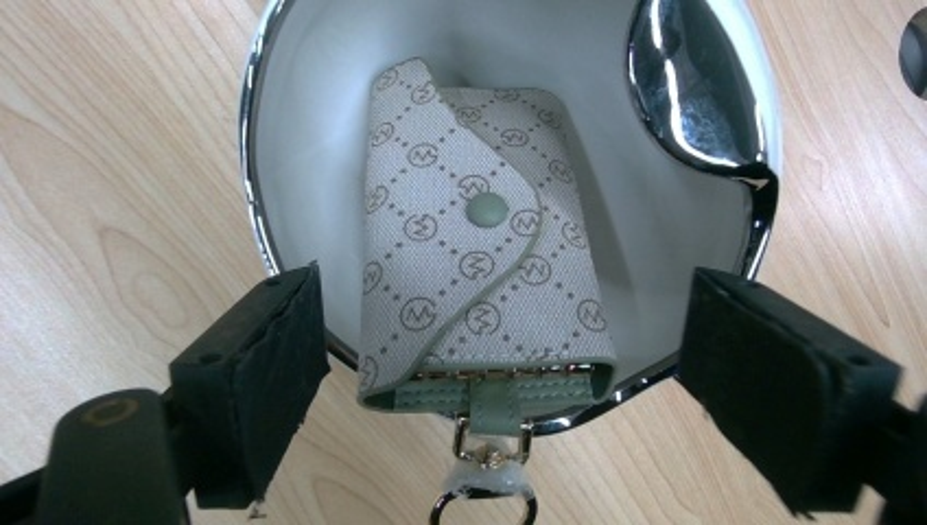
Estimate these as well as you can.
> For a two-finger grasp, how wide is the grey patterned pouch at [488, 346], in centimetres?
That'd be about 5.8cm.
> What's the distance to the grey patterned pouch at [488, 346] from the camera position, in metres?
The grey patterned pouch at [488, 346] sits about 0.110m away.
